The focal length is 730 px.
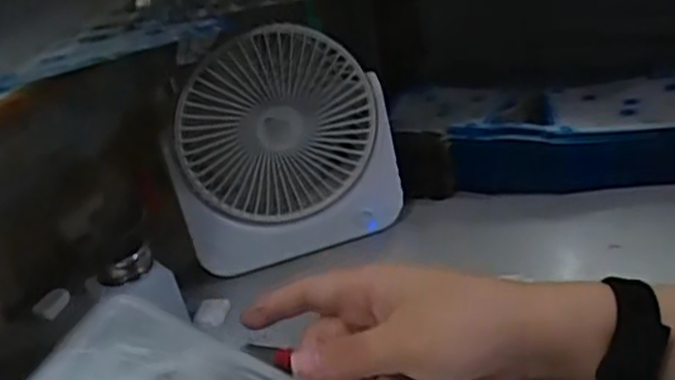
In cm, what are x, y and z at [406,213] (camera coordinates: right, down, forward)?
(6.7, 2.3, 69.9)

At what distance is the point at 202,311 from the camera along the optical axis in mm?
596

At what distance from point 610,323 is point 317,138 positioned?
0.321 meters

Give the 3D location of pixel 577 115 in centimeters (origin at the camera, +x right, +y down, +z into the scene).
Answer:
(23.2, -7.2, 70.4)

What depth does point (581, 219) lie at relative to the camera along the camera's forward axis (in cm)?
64.0

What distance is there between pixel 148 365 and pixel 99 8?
22.95 inches

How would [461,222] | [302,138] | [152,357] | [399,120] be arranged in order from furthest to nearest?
[399,120]
[461,222]
[302,138]
[152,357]

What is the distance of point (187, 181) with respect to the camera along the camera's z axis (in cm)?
60.0

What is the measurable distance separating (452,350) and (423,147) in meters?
0.375

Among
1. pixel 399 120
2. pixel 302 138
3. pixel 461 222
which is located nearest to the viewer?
pixel 302 138

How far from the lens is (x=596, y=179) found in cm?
66.5

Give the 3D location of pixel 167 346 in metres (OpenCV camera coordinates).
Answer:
(-0.088, 0.081, 0.375)

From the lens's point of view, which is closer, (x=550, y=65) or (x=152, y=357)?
(x=152, y=357)

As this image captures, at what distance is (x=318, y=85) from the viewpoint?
659mm

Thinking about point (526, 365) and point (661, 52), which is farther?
point (661, 52)

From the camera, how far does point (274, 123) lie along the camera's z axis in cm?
59.9

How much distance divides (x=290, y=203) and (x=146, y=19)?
26.4 centimetres

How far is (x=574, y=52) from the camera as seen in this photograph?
2.708 ft

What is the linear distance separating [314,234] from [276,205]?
0.145 ft

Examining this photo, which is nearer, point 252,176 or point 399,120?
point 252,176

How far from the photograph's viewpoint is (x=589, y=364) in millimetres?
357

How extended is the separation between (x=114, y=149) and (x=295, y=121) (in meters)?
0.256

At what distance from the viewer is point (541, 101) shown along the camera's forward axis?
0.744m
